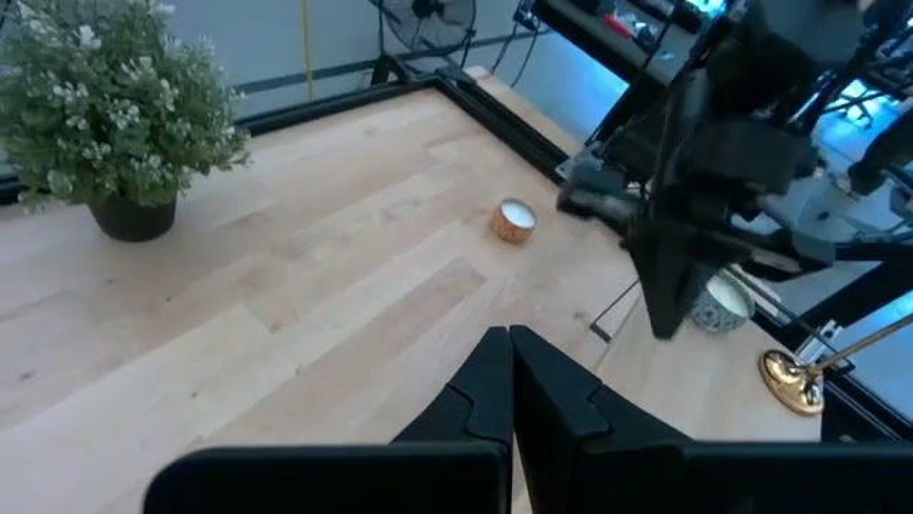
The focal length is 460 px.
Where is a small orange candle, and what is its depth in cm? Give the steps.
Pixel: (515, 222)
Opposite edges: (494, 209), (531, 233)
Apparent size = sqrt((531 - 494)^2 + (233 - 209)^2) = 44 px
True size ≈ 6.2 cm
Depth = focal length * true size / apparent size = 460 * 6.2 / 44 = 64.8 cm
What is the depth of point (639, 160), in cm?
72.4
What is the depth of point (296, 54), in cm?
235.1
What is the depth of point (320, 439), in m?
0.40
